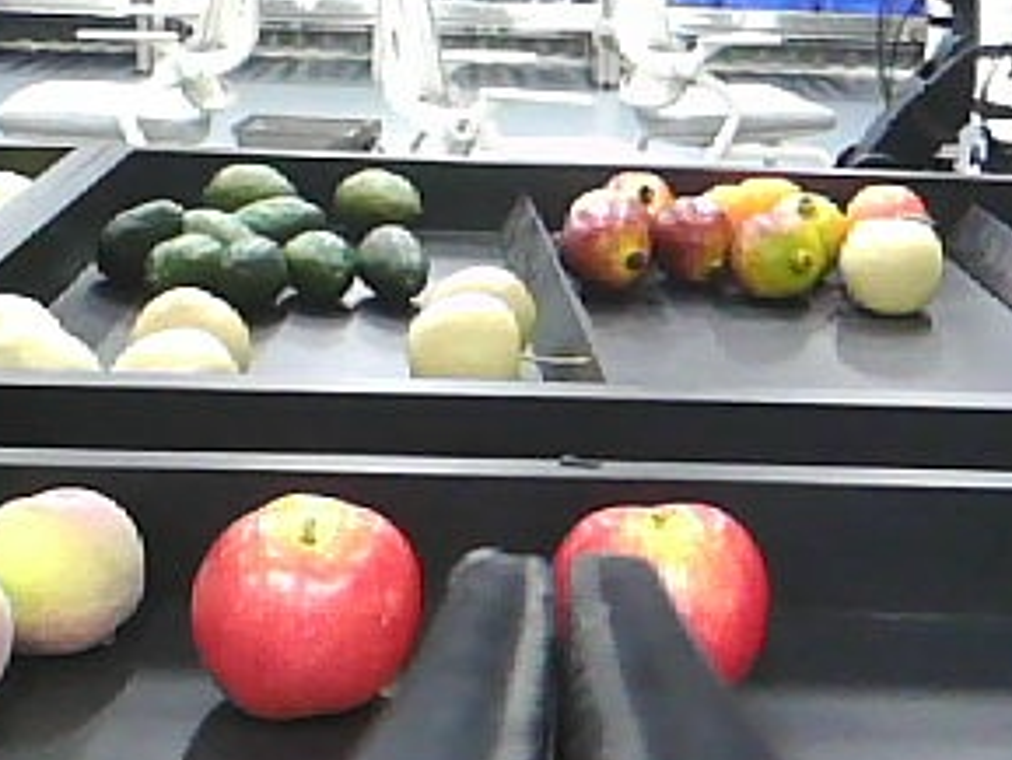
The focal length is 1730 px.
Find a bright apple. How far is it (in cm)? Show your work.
Position in the image: (309, 583)
Edge pixels: (194, 605), (421, 605)
Size in the image = 421 − 194 = 227 px
Physical size ≈ 9.5 cm
Distance = focal length × physical size ÷ size in the image = 1730 × 9.5 ÷ 227 = 72.4 cm
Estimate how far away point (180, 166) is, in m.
1.612
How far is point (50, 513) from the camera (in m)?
0.784
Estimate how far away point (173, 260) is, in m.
1.322
